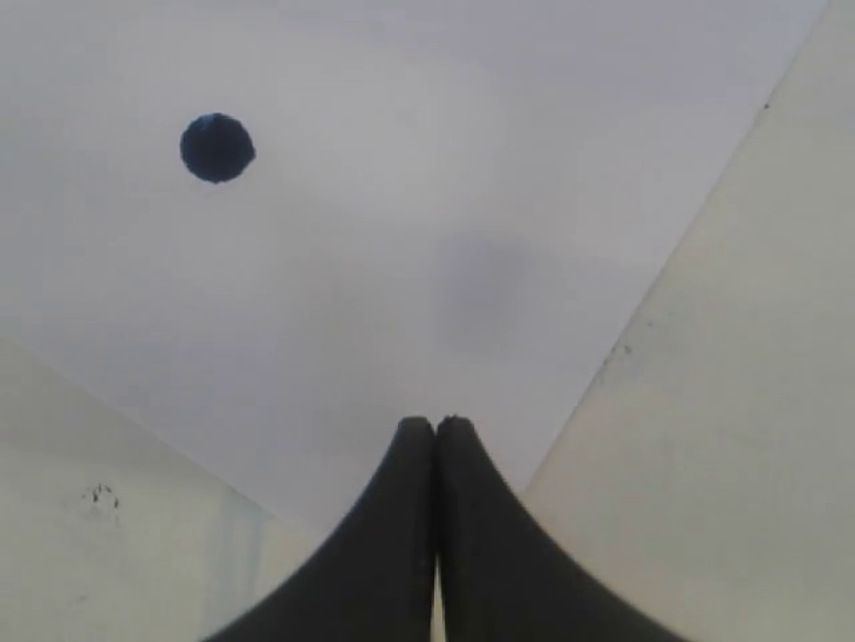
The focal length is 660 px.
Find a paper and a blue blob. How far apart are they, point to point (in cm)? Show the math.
Paper: at (478, 174), depth ≈ 15.3 cm
Blue blob: at (218, 150), depth ≈ 15.0 cm
Gap in the image plane ≈ 6.0 cm
Depth gap = 15.3 - 15.0 = 0.3 cm
Straight-line distance = √(gap in the image plane² + depth gap²) = √(6.0² + 0.3²) = 6.0 cm
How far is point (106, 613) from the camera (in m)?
0.136
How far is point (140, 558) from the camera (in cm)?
13.9
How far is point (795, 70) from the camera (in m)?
0.161
